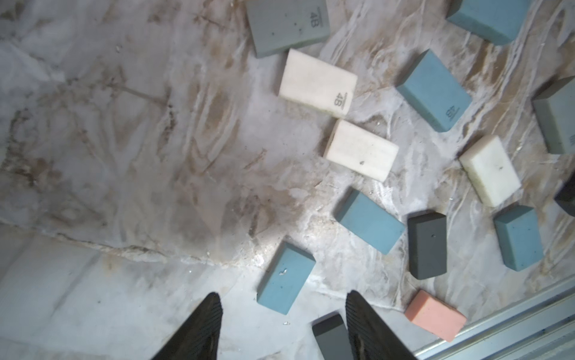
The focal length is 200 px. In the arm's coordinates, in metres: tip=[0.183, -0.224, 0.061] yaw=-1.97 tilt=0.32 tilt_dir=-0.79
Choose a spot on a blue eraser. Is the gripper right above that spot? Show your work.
Blue eraser: at (286, 277)
Going straight down, the gripper lands at: (275, 250)
Offset right in the picture ≈ 0.007 m
Offset up in the picture ≈ -0.016 m
Picture right, in the arm's axes = (cos(yaw), sin(yaw)) = (cos(-1.97), sin(-1.97)) = (-0.389, -0.921)
Picture up, in the arm's axes = (-sin(yaw), cos(yaw)) = (0.921, -0.389)
Move = offset right · picture right + offset up · picture up = 0.007 · (-0.389, -0.921) + (-0.016) · (0.921, -0.389) = (-0.017, 0.000) m
Goal = tip + move = (0.183, -0.224) + (-0.017, 0.000) = (0.166, -0.224) m
Distance to move = √((-0.017)² + 0.000²) = 0.017 m
Lined up (within 0.02 m)? 0.017 < 0.02, so yes
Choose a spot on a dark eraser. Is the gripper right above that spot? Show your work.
Dark eraser: at (329, 338)
Going straight down, the gripper lands at: (275, 250)
Offset right in the picture ≈ 0.040 m
Offset up in the picture ≈ -0.066 m
Picture right, in the arm's axes = (cos(yaw), sin(yaw)) = (cos(-1.97), sin(-1.97)) = (-0.389, -0.921)
Picture up, in the arm's axes = (-sin(yaw), cos(yaw)) = (0.921, -0.389)
Move = offset right · picture right + offset up · picture up = 0.040 · (-0.389, -0.921) + (-0.066) · (0.921, -0.389) = (-0.076, -0.011) m
Goal = tip + move = (0.183, -0.224) + (-0.076, -0.011) = (0.107, -0.235) m
Distance to move = √((-0.076)² + (-0.011)²) = 0.077 m
Lined up (within 0.02 m)? 0.077 ≥ 0.02, so no
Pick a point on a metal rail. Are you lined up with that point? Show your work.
Metal rail: at (513, 327)
Going straight down, the gripper lands at: (275, 250)
Offset right in the picture ≈ 0.215 m
Offset up in the picture ≈ -0.083 m
Picture right, in the arm's axes = (cos(yaw), sin(yaw)) = (cos(-1.97), sin(-1.97)) = (-0.389, -0.921)
Picture up, in the arm's axes = (-sin(yaw), cos(yaw)) = (0.921, -0.389)
Move = offset right · picture right + offset up · picture up = 0.215 · (-0.389, -0.921) + (-0.083) · (0.921, -0.389) = (-0.160, -0.166) m
Goal = tip + move = (0.183, -0.224) + (-0.160, -0.166) = (0.023, -0.390) m
Distance to move = √((-0.160)² + (-0.166)²) = 0.231 m
Lined up (within 0.02 m)? 0.231 ≥ 0.02, so no
